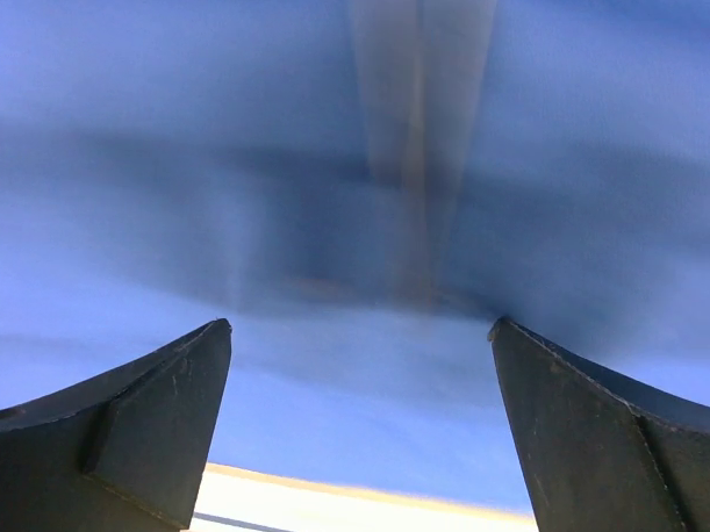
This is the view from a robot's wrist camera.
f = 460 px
The z-distance from the camera to the surface at (411, 339) is 154 millimetres.
From the lens, the surface at (227, 142) is about 115 millimetres away.
In camera coordinates, the surface at (580, 467) has a depth of 88 millimetres.
